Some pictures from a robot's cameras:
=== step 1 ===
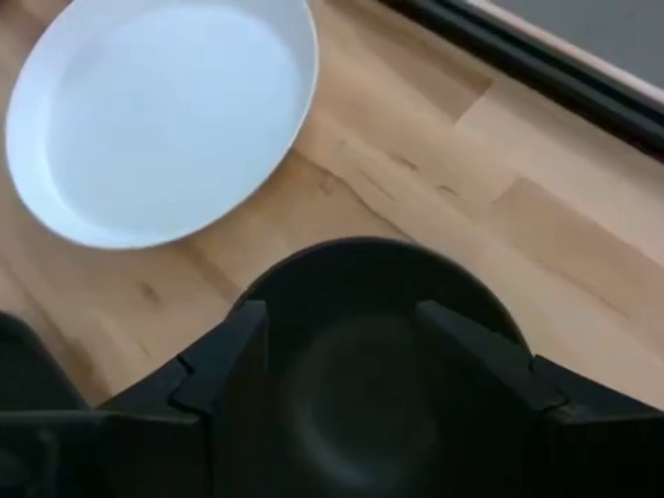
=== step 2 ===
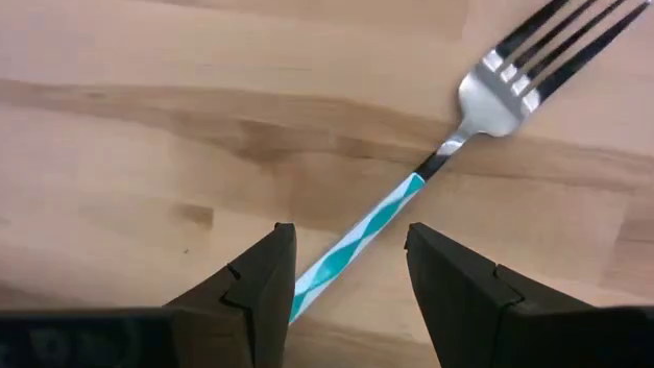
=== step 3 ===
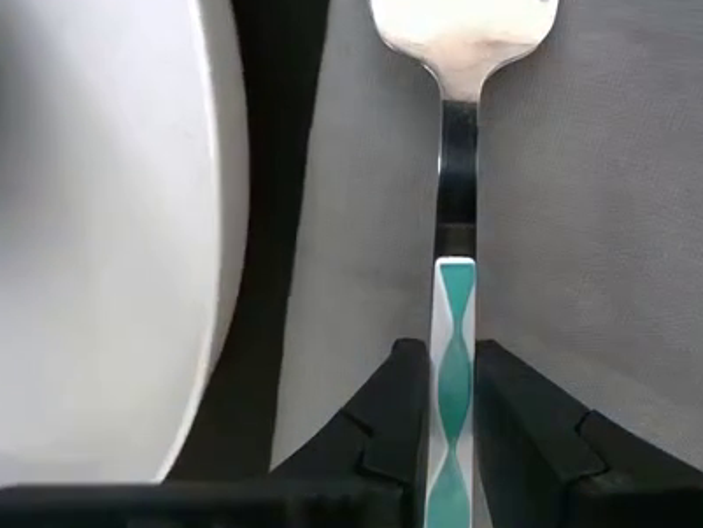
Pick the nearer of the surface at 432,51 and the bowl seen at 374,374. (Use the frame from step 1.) the bowl seen at 374,374
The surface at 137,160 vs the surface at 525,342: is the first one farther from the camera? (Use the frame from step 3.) yes
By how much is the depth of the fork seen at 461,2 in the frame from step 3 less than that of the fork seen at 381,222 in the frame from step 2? 5.1 cm
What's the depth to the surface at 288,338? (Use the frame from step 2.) 16.4 cm
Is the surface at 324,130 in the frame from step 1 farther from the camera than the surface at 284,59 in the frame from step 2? yes
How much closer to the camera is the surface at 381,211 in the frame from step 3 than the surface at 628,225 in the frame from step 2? 2.1 cm
